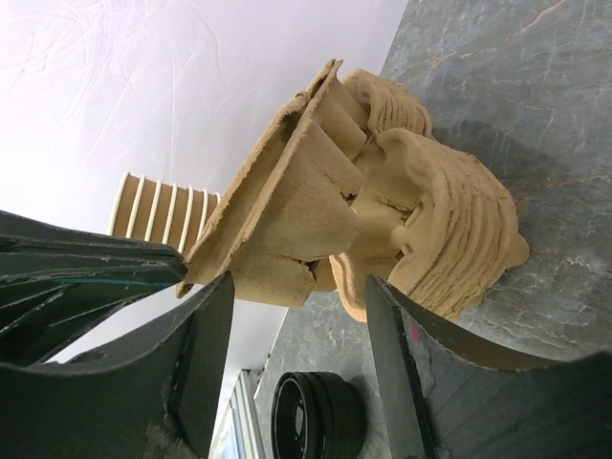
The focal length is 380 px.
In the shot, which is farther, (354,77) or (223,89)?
(223,89)

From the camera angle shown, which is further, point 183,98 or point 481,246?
point 183,98

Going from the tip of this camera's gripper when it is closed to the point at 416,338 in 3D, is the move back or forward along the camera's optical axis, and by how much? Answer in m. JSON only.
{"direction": "back", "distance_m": 0.065}

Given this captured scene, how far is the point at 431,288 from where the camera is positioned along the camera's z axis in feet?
0.625

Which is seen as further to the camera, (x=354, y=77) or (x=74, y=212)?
(x=74, y=212)

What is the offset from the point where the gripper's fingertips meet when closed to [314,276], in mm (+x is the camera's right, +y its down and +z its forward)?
(6, 1, 23)

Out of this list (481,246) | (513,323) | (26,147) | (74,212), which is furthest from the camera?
(74,212)

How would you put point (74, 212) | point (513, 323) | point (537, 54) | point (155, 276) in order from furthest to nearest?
point (74, 212) > point (537, 54) > point (513, 323) > point (155, 276)

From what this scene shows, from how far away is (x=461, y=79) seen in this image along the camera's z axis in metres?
0.315

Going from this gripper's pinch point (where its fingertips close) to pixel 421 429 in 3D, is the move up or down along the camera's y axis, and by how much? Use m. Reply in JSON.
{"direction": "down", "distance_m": 0.023}

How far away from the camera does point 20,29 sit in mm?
398

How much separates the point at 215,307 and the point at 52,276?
0.056 m

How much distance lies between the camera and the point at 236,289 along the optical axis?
156 millimetres

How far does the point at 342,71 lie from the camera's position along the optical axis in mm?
511

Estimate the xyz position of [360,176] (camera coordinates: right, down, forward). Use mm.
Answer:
(29, -27, 190)

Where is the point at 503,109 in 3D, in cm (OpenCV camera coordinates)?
(14.4, -8.8, 26.9)

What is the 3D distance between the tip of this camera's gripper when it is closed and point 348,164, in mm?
68

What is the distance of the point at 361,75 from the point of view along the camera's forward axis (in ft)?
0.928

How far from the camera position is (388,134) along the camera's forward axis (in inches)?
8.97

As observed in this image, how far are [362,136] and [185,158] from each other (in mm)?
323

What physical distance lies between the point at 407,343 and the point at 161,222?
0.890 feet

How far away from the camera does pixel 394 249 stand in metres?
0.257

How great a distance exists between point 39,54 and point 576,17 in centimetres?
50.1

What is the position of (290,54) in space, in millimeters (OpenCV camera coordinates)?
(-18, -229, 483)

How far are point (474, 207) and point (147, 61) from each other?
1.377 feet

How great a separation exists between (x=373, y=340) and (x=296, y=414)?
268 mm

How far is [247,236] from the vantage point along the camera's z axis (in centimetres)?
13.6
